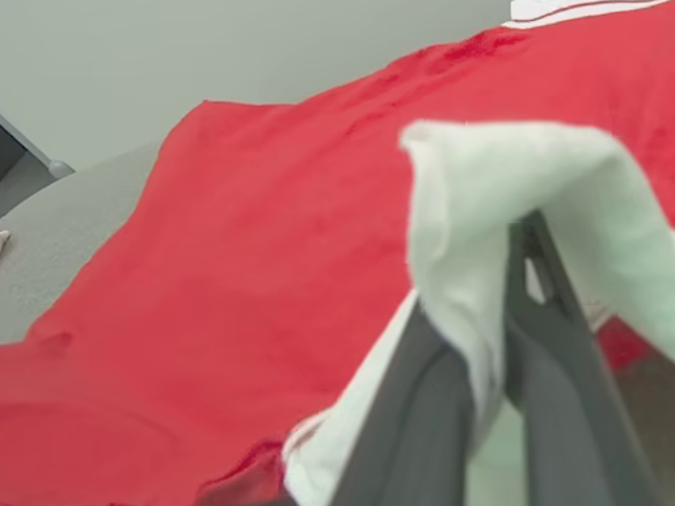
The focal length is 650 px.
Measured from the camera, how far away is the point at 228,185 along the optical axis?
406 mm

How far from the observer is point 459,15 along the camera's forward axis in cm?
69.8

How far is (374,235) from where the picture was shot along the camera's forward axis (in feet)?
0.94

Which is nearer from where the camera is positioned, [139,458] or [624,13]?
[139,458]

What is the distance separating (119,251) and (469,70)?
0.23m

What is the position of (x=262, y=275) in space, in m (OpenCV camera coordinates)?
(-0.032, 0.009, 0.315)

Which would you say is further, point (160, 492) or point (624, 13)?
point (624, 13)

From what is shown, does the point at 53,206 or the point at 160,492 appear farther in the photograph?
the point at 53,206

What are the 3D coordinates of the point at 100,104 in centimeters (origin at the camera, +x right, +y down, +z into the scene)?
(-34.7, -22.7, 105.8)

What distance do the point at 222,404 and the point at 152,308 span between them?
0.09 meters

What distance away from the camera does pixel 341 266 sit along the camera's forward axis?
28.5 cm

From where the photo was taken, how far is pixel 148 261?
0.39 meters

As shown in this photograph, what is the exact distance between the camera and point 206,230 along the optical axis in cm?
37.9

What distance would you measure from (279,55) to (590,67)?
619 mm

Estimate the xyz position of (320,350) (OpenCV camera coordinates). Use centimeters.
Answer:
(-0.5, 3.6, 25.9)

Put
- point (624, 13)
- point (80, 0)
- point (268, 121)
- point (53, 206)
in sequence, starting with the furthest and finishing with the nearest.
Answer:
point (80, 0) > point (53, 206) > point (268, 121) > point (624, 13)

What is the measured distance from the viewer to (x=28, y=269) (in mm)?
528

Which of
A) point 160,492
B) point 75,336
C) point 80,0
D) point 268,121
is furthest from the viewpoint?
point 80,0

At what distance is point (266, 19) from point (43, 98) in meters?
0.46

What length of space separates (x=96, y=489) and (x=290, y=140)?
0.717ft

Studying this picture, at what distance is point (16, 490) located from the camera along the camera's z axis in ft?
0.88

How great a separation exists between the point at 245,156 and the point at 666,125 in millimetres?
277

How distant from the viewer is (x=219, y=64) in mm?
901
